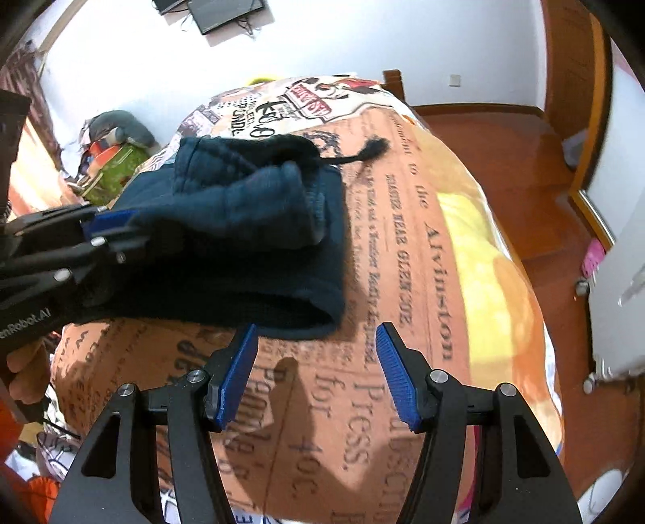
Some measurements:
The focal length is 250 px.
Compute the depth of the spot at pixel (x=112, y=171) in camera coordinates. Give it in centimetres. Roughly 113.5 centimetres.
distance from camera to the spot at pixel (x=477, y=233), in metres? Approximately 0.219 metres.
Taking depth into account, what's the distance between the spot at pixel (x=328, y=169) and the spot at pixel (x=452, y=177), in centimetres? That's roughly 16.2 centimetres.
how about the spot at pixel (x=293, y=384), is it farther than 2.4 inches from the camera Yes.
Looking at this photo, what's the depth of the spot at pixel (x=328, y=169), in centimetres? It's 25.2 centimetres away.
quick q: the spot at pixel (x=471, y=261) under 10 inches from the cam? Yes.
